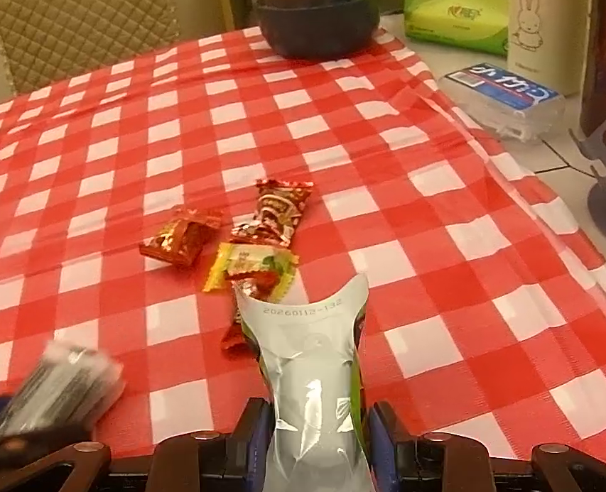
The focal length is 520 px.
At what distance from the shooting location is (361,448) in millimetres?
126

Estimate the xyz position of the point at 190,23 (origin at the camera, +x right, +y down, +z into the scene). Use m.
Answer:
(-0.297, -0.590, 1.298)

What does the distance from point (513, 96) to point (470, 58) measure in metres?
0.161

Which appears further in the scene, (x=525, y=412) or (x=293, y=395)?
(x=525, y=412)

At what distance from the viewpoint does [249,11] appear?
103.8 cm

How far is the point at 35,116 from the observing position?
0.533 metres

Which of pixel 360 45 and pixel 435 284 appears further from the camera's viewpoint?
pixel 360 45

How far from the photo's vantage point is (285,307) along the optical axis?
0.156 m

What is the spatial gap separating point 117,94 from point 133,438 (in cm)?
41.3

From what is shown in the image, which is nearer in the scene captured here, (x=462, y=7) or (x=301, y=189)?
(x=301, y=189)

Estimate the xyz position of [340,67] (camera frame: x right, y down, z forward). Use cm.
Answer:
(3.4, -16.9, 48.0)

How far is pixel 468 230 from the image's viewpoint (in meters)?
0.279

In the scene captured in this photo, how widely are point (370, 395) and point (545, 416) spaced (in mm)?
74

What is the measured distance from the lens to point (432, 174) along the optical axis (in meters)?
0.320

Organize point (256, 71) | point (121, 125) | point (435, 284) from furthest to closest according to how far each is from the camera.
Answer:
point (256, 71) > point (121, 125) > point (435, 284)

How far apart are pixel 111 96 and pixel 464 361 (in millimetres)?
456

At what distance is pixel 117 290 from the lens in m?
0.284

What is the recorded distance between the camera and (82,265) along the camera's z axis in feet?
1.002

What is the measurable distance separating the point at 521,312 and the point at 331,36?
0.346 m

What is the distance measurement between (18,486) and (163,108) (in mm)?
430

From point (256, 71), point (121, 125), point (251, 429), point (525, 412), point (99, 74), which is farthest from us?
point (99, 74)

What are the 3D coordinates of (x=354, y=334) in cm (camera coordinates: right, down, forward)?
(1.5, 2.6, 15.1)

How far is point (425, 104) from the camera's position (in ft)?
1.236
